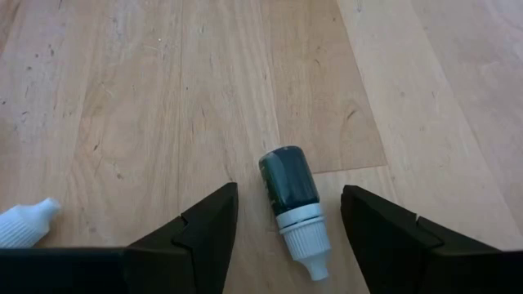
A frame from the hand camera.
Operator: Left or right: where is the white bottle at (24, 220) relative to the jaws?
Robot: Left
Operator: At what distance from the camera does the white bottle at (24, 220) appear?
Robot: Approximately 9.4 cm
